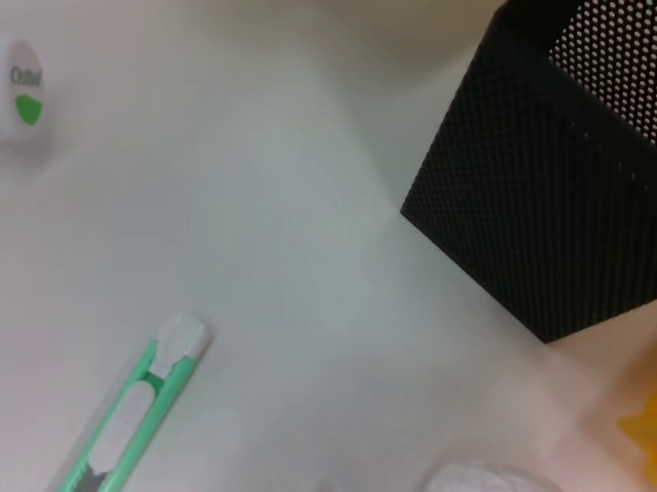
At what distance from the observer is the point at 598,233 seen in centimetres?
15.1

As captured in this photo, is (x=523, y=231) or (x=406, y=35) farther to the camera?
(x=406, y=35)

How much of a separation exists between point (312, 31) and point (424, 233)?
9.5 centimetres

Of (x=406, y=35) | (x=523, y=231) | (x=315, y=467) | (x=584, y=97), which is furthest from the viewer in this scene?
(x=406, y=35)

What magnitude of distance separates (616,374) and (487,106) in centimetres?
12.2

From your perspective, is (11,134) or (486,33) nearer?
(486,33)

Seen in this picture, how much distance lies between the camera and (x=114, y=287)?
0.701 ft

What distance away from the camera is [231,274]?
218mm

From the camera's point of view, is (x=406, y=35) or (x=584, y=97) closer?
(x=584, y=97)

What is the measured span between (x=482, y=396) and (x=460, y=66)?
5.11 inches

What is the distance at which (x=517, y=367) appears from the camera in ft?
0.71

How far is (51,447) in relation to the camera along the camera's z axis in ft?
0.65

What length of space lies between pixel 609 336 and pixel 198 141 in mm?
164

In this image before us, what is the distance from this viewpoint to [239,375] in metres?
0.21

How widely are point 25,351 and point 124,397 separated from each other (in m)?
0.04

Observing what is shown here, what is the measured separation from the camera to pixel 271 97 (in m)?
0.24

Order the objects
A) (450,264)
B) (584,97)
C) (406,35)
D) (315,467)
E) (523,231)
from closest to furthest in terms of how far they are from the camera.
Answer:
(584,97), (523,231), (315,467), (450,264), (406,35)

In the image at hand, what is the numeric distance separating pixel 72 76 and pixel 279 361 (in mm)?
134

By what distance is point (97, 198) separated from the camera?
0.732ft

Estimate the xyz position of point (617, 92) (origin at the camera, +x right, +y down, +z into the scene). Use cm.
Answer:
(9.4, -5.2, 20.9)

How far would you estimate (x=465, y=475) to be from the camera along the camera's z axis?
203 mm

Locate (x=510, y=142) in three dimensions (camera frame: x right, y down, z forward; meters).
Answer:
(0.042, -0.025, 0.150)

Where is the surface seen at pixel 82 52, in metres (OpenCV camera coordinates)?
(-0.097, -0.075, 0.240)
